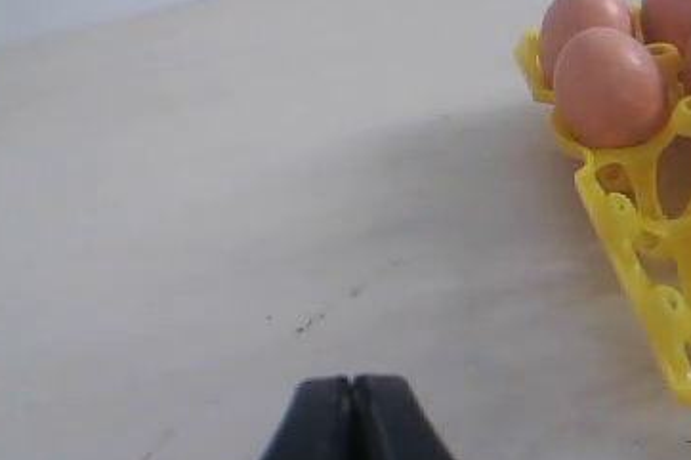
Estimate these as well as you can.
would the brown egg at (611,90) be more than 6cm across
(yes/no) No.
